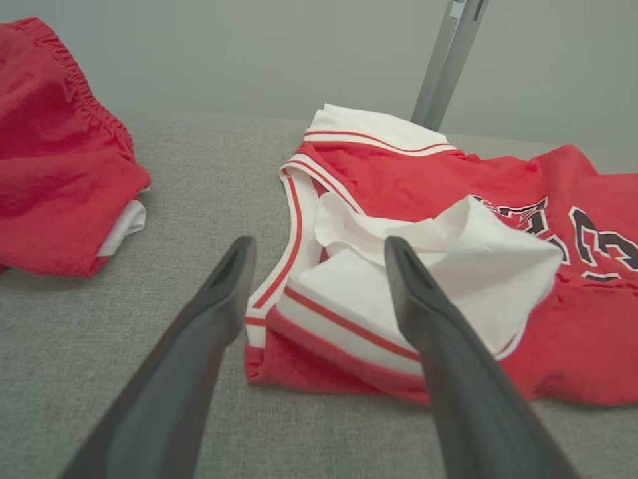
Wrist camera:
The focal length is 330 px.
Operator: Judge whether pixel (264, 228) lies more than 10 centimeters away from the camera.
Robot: Yes
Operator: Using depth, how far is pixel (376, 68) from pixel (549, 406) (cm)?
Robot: It's about 62 centimeters.
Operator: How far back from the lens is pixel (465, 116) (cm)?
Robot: 71 centimeters or so.
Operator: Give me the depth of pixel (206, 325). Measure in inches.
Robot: It's roughly 3 inches from the lens.
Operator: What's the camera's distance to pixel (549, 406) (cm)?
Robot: About 16 centimeters.
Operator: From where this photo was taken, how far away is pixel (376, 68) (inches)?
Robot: 24 inches from the camera.
